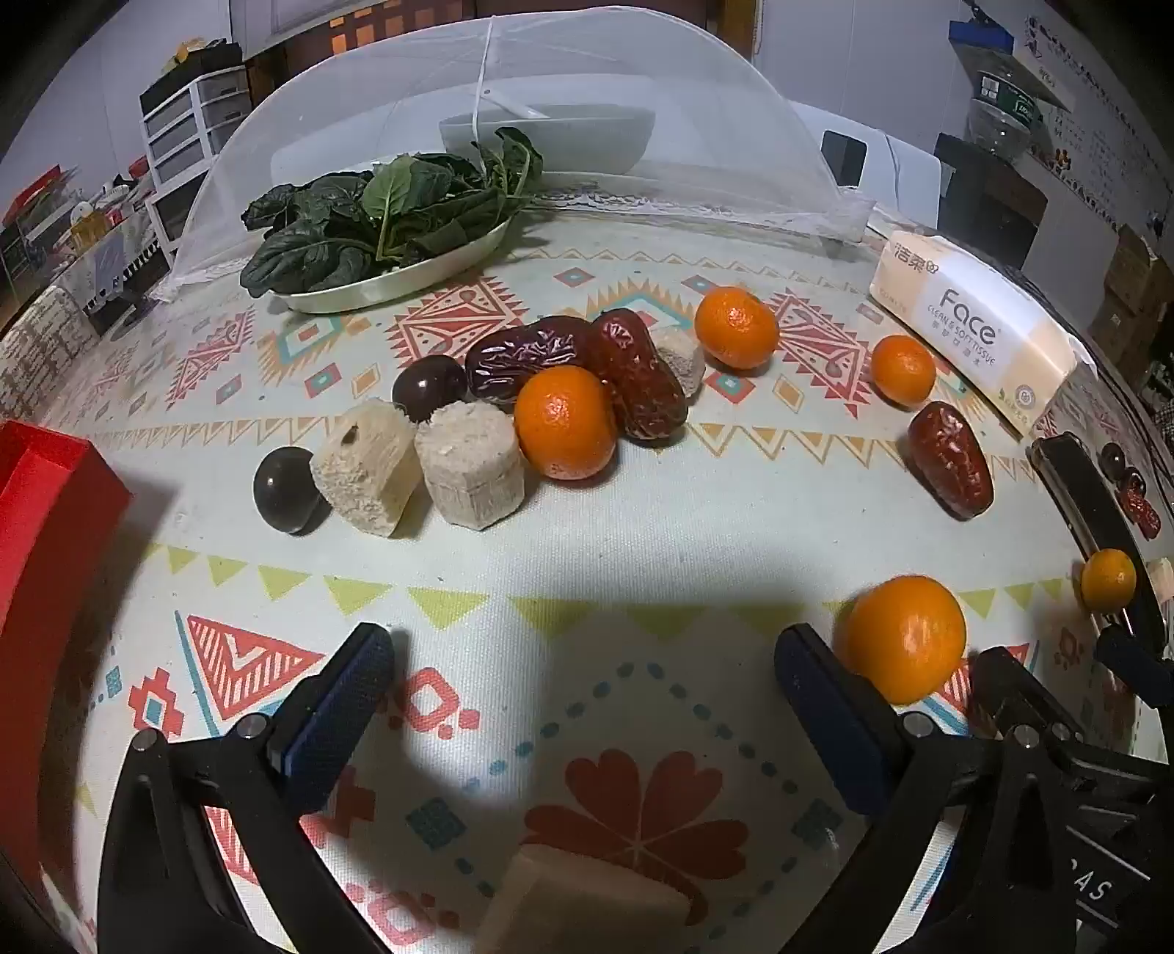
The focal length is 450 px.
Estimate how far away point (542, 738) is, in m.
0.100
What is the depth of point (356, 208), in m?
0.196
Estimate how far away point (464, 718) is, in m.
0.102
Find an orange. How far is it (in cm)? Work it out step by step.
Location: (564, 419)
Edge pixels: (551, 368), (579, 479)
Span in pixels = sqrt((579 - 551)**2 + (479 - 368)**2) = 114 px
Real span ~ 3.3 cm
Depth = focal length * real span / span in pixels = 450 * 3.3 / 114 = 13.0 cm
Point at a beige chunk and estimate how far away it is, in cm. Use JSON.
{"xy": [365, 468], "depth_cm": 11.1}
